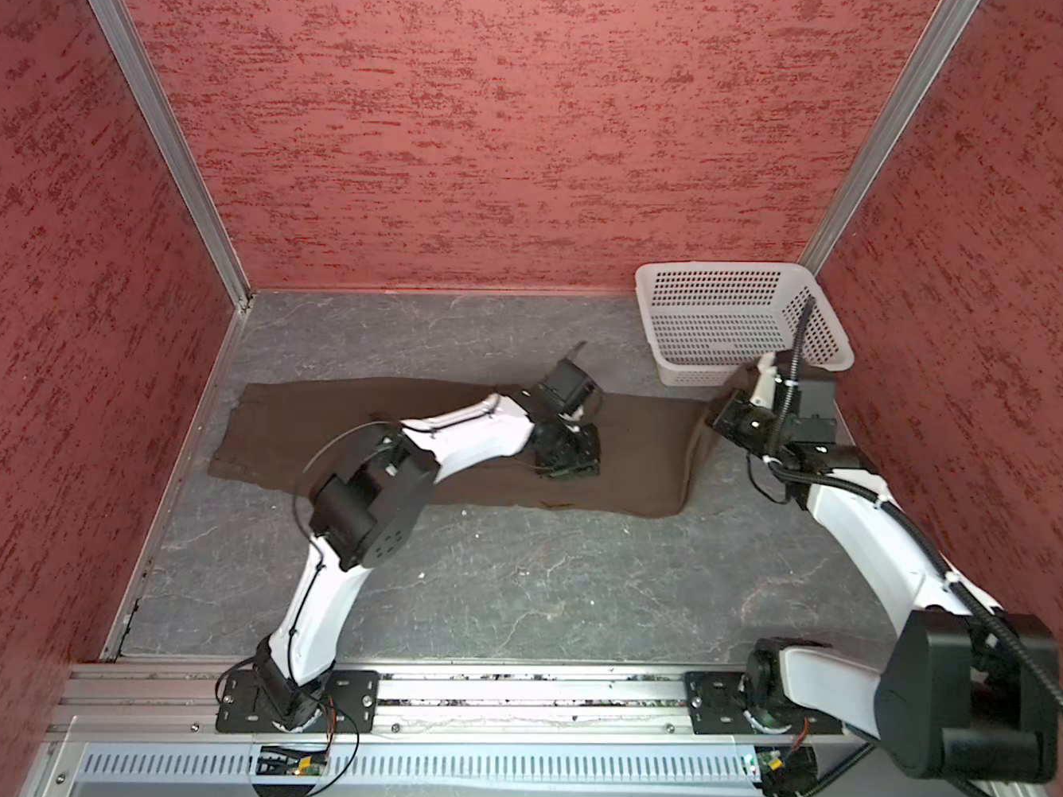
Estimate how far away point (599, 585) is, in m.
0.857
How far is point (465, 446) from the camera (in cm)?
61.3
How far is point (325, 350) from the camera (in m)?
1.132
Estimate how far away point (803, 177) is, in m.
1.061
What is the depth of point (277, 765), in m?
0.732
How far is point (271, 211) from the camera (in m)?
1.122
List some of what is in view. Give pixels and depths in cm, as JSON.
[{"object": "white slotted cable duct", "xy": [369, 766], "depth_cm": 71.5}]
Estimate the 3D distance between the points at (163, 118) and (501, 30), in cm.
56.9
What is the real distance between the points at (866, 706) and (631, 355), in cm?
70.5
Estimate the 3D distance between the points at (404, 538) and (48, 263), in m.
0.582
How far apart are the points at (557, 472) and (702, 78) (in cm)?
65.9
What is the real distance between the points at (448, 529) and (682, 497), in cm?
37.4
